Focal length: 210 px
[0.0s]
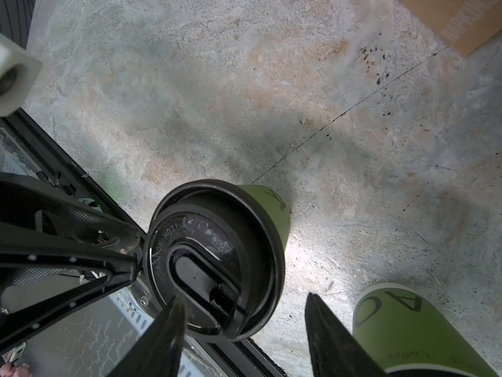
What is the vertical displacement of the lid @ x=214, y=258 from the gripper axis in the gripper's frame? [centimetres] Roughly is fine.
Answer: up by 1 cm
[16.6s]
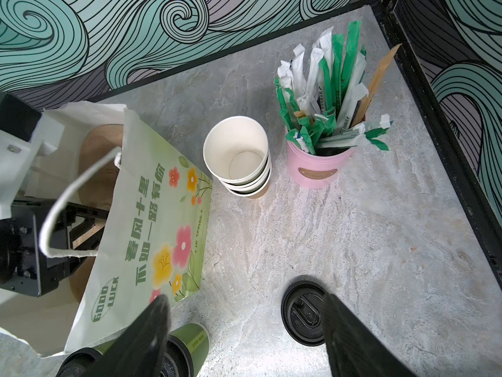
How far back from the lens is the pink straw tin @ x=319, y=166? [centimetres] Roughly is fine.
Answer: ~30 cm
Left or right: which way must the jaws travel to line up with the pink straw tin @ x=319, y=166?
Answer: right
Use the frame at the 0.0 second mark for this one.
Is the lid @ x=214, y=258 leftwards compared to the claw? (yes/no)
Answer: yes
